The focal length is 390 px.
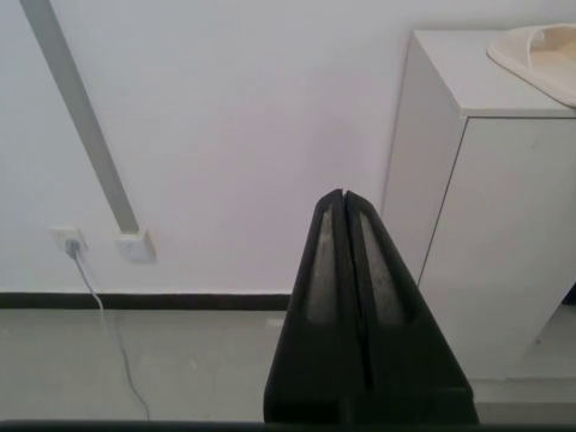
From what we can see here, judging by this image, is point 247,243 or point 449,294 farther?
point 247,243

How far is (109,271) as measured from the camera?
36.49 inches

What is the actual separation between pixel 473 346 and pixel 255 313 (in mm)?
533

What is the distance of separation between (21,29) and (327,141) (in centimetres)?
46.9

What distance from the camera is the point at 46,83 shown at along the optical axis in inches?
24.63

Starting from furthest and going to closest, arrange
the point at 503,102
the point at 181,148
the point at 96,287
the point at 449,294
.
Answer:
1. the point at 96,287
2. the point at 181,148
3. the point at 449,294
4. the point at 503,102

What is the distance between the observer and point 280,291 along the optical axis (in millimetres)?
955

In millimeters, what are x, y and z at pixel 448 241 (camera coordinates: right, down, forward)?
(192, 31, 462)

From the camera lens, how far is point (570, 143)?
36.9cm

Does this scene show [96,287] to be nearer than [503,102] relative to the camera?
No

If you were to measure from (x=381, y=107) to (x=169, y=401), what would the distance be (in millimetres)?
743

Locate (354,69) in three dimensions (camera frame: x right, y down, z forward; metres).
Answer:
(0.101, -0.222, 0.592)

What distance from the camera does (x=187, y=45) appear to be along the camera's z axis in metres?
0.58

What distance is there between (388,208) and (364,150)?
4.47 inches

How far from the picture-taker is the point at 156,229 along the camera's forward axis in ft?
2.72

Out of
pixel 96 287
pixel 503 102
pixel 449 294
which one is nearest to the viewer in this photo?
pixel 503 102

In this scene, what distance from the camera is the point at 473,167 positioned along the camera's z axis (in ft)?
1.27

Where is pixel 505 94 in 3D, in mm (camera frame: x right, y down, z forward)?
(210, -117, 367)

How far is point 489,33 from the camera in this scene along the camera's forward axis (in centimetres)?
51.1

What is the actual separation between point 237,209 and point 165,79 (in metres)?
0.27

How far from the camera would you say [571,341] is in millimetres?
787

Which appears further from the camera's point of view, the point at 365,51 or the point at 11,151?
the point at 11,151

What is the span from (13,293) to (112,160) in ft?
1.75
